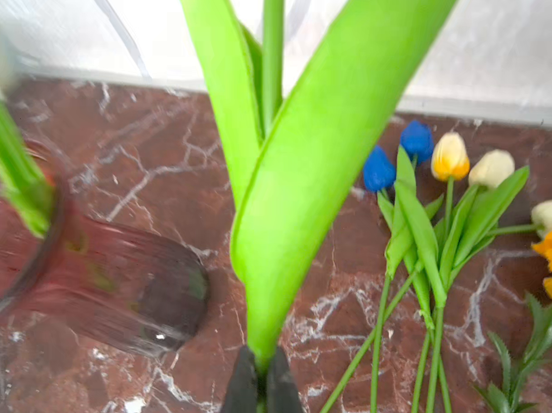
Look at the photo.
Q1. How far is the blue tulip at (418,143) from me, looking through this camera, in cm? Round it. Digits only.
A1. 32

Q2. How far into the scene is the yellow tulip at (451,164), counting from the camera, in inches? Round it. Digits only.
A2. 12

